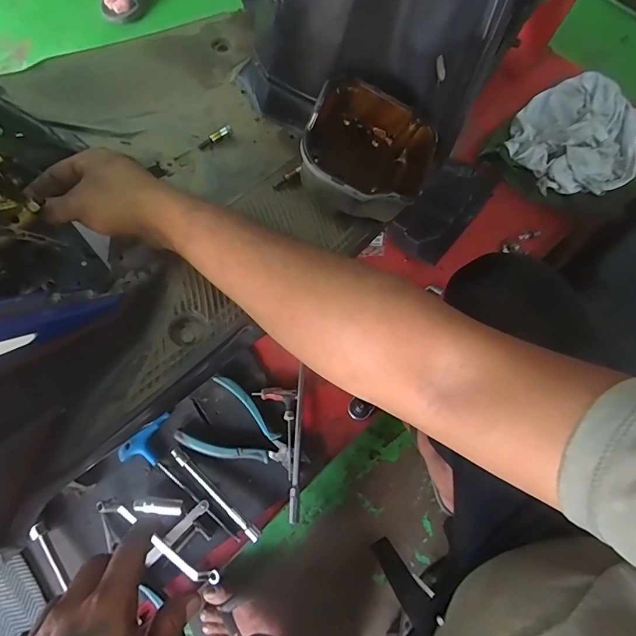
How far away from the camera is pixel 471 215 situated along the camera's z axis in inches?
28.13

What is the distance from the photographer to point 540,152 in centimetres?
70.5

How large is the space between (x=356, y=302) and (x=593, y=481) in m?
0.15

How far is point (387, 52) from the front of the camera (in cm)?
40.8

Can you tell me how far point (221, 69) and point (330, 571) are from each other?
769 millimetres

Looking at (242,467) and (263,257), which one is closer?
(263,257)

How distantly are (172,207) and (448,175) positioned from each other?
56.8 cm

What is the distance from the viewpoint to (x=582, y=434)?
19.8cm

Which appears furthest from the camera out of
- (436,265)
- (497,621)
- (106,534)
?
(436,265)

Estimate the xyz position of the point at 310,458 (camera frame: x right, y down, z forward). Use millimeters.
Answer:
(-11, 197, 592)

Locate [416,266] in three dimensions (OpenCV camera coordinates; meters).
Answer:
(0.166, -0.088, 0.692)

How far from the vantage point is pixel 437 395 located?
0.27 meters

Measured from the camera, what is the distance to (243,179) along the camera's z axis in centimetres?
42.8

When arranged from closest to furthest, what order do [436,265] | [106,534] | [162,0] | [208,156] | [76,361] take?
[76,361]
[208,156]
[106,534]
[436,265]
[162,0]

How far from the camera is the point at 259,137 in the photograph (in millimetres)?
457

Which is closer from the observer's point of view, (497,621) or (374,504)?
(497,621)

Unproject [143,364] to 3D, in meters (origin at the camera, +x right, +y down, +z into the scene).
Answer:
(-0.135, 0.035, 0.318)

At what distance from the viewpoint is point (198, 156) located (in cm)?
43.7

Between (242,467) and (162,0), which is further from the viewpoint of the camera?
(162,0)

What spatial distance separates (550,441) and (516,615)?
0.631 feet

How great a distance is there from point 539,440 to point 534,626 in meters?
0.18

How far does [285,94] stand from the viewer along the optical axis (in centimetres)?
44.1

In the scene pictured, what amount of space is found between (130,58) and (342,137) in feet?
0.95
